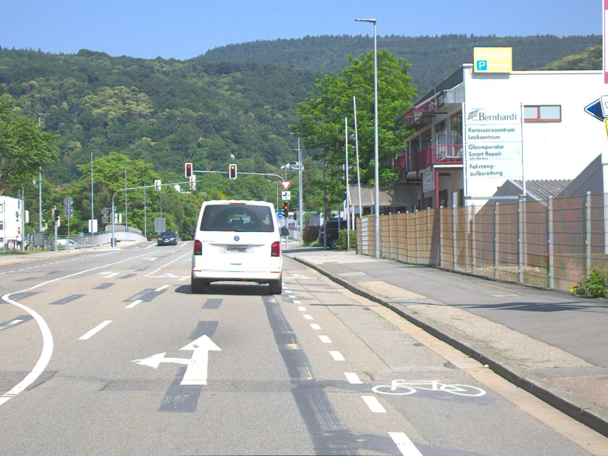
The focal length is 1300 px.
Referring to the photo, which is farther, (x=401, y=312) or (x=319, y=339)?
(x=401, y=312)

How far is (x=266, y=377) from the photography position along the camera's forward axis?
45.1ft

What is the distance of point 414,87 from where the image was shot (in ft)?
242

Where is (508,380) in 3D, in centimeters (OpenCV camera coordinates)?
(205, 152, 1309)

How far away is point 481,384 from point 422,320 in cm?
732

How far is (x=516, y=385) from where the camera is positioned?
497 inches

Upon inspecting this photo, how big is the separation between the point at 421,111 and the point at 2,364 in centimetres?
6053

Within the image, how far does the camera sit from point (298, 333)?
18964 millimetres

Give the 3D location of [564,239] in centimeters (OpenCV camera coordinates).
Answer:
(466, 20, 2341)

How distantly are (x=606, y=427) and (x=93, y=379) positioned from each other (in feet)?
18.3

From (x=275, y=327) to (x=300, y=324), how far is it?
2.40ft

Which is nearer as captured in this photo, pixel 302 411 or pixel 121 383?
pixel 302 411

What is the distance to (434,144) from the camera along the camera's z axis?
262ft

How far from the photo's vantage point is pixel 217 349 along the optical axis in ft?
53.5

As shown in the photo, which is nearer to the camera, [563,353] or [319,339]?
[563,353]

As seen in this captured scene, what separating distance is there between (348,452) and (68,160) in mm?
66002

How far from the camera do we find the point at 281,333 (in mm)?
18998

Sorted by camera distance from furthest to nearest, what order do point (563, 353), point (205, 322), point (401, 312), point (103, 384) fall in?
point (401, 312), point (205, 322), point (563, 353), point (103, 384)

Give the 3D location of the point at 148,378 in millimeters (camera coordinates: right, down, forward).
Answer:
(-1607, 1539, 13384)

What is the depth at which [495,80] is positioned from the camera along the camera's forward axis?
6426 centimetres

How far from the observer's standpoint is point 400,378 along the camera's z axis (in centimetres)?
1377

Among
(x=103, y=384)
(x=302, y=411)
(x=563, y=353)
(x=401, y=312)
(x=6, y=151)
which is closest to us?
(x=302, y=411)

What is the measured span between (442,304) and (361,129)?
159ft
